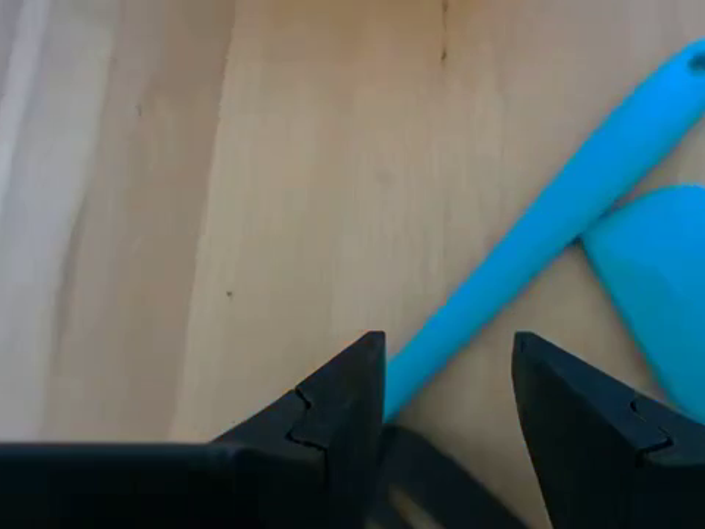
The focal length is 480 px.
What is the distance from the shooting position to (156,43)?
17.8cm

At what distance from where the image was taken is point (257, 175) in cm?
15.7

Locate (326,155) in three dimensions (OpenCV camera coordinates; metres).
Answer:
(-0.008, -0.034, 0.151)

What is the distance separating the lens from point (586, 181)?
11.2 cm

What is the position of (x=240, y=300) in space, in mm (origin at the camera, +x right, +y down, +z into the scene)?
(-34, 11, 152)

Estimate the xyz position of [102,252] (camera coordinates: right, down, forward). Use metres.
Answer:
(-0.084, -0.004, 0.170)

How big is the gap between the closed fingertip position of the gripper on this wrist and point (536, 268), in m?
0.031

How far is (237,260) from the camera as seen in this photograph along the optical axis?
15.4cm

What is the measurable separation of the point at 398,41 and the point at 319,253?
72 millimetres

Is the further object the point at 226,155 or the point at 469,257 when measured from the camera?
the point at 226,155

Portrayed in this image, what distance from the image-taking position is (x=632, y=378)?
112 millimetres

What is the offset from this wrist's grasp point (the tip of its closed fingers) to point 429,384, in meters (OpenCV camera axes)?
(-0.001, 0.012, 0.020)

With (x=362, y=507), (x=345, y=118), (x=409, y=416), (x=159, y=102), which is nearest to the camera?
(x=362, y=507)

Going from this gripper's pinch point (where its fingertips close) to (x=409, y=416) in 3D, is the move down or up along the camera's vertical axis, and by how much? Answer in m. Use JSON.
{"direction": "down", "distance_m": 0.021}

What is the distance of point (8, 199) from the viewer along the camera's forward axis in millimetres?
186

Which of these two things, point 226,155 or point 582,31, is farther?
point 226,155

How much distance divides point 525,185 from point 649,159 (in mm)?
32

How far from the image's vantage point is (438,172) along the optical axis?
14.0cm

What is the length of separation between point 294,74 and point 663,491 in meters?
0.151

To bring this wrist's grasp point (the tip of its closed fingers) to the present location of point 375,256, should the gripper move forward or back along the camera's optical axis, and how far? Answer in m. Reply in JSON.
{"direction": "forward", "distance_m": 0.034}

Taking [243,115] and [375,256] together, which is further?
[243,115]

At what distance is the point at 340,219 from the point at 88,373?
0.319 feet

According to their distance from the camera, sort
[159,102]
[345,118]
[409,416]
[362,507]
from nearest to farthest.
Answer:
[362,507] → [409,416] → [345,118] → [159,102]

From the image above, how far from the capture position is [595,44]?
0.132 metres

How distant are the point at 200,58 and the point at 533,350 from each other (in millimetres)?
148

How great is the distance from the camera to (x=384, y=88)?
0.489ft

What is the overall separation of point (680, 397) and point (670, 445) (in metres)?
0.061
